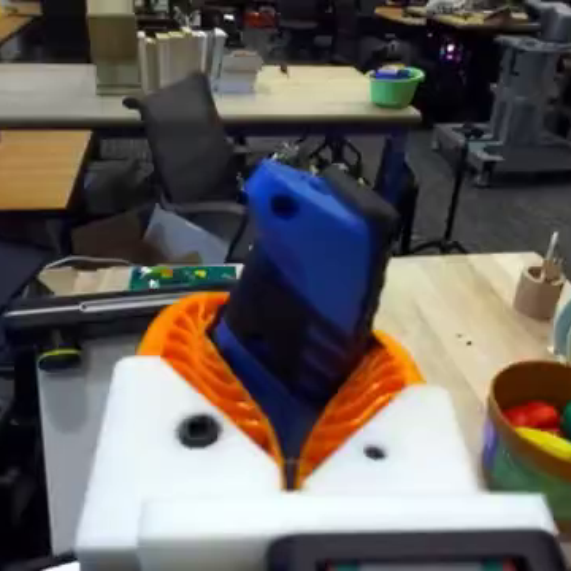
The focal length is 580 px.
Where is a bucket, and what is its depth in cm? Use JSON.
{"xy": [392, 92], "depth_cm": 229.4}
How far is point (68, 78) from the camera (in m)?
2.542
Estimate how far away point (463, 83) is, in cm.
451.0
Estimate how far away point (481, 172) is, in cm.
374.6
